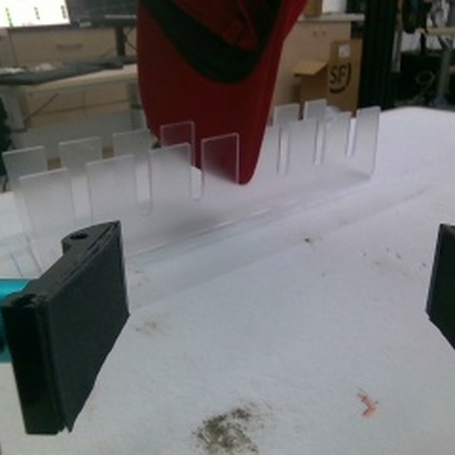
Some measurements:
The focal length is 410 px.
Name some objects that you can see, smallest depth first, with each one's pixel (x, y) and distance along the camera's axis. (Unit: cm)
- clear acrylic rack: [160, 198]; 27.1 cm
- cardboard box: [336, 80]; 286.0 cm

